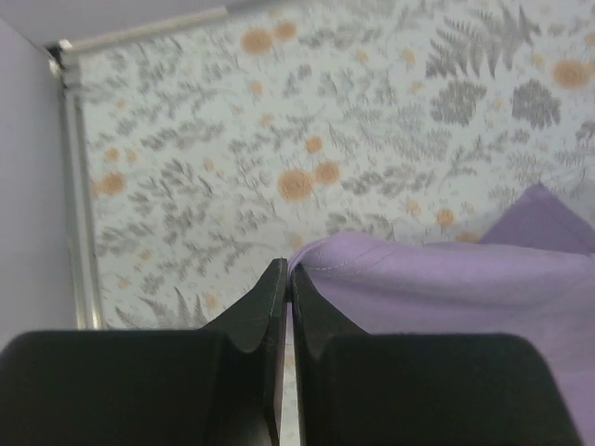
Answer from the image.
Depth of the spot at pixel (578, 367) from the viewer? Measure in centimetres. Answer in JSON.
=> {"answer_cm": 30.0}
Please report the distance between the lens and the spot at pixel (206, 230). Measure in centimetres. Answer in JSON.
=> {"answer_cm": 42.4}
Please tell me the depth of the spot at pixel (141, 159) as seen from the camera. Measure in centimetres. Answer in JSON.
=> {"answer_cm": 44.8}
